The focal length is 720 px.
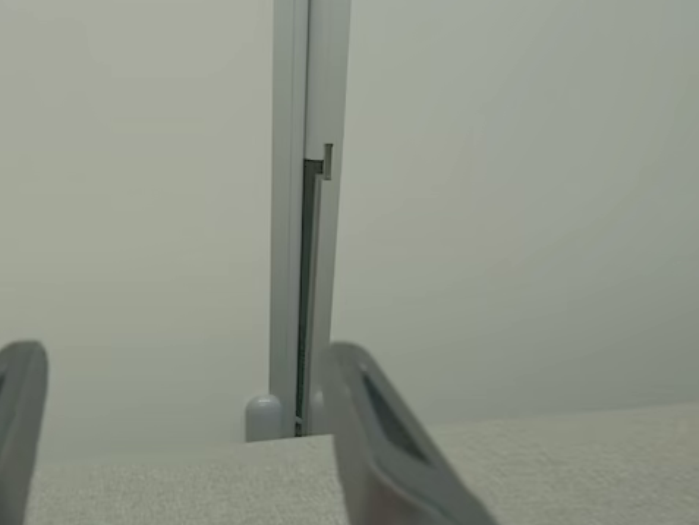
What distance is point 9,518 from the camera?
77 mm

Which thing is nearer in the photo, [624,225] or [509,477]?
[509,477]

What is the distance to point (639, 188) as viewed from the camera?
2.692ft

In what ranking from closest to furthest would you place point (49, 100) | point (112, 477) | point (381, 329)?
point (112, 477), point (49, 100), point (381, 329)

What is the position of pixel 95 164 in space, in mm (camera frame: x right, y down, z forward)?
(-236, -93, 653)

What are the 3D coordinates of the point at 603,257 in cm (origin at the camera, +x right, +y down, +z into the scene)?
(26.4, -0.3, 83.5)

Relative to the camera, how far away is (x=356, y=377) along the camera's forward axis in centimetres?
9.7

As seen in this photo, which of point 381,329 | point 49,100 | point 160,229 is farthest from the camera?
point 381,329

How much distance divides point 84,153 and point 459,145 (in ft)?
1.196

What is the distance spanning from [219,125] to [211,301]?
177 millimetres

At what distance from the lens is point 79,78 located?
62.7 centimetres

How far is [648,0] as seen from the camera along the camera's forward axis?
761 mm

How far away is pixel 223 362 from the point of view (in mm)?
756

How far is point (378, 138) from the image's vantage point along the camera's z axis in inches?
28.68

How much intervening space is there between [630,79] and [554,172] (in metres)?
0.111

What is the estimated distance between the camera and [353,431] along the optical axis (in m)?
0.089

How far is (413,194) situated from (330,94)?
13.3 cm

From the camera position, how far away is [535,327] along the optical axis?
0.842 metres

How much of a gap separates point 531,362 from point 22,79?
2.013ft

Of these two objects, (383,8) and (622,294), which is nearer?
(383,8)

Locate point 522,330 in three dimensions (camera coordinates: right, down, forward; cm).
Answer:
(18.5, 7.7, 83.9)

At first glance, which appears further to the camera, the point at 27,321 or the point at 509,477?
the point at 27,321

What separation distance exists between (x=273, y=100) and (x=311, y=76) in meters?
0.041
